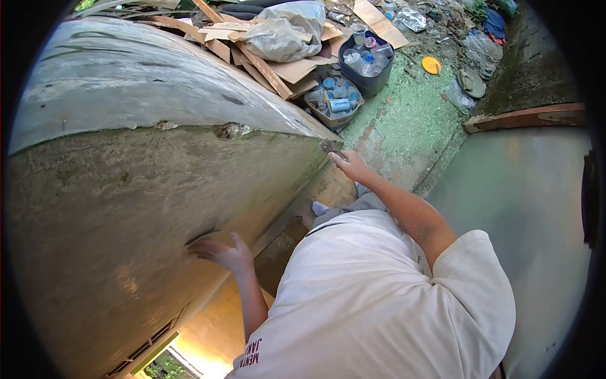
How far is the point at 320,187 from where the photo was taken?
55.75 inches

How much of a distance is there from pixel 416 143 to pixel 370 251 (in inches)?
45.16

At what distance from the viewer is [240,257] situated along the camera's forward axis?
434 millimetres

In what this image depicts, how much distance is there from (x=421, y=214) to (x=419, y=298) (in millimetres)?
229

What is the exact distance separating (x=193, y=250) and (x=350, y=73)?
117.3 cm

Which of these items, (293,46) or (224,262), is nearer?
(224,262)

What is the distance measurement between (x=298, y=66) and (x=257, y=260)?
4.158 feet

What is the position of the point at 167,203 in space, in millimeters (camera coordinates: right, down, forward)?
(-167, 5, 200)

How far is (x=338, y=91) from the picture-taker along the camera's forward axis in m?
1.037

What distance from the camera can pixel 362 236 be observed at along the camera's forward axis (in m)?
0.346

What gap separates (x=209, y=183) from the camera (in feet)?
0.865

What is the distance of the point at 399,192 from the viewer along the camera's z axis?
1.302 feet

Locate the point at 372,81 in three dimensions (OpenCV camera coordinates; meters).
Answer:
(0.423, -0.694, 0.935)

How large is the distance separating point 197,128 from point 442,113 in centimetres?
145.1

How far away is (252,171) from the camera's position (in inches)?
14.37

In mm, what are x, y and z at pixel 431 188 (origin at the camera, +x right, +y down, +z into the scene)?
(889, -70, 1101)

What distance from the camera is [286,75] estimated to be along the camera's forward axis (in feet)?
2.722

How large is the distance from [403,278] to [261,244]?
6.566 ft

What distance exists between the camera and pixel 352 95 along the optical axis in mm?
1020
